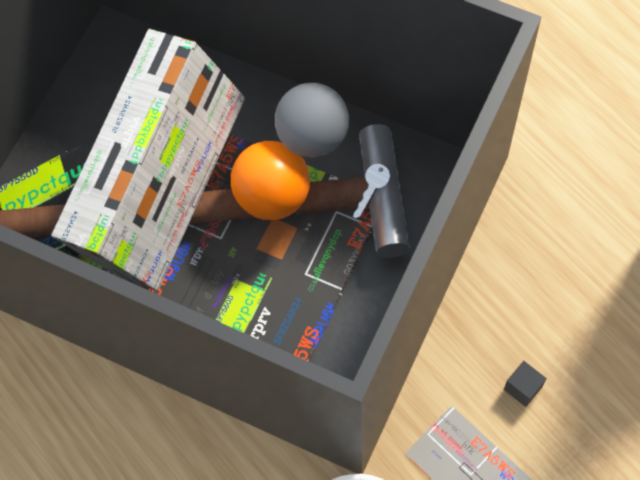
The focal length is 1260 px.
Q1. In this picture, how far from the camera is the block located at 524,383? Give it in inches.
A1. Approximately 38 inches

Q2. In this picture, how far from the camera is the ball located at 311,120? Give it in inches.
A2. Approximately 37 inches

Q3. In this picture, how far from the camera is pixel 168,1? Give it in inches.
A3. Approximately 42 inches

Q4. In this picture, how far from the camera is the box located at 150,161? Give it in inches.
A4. Approximately 35 inches

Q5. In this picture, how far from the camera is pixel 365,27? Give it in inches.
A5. Approximately 38 inches

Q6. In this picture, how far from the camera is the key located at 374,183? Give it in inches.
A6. Approximately 40 inches

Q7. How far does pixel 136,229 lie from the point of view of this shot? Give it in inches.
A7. Approximately 36 inches

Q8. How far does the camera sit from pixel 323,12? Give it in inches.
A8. Approximately 38 inches

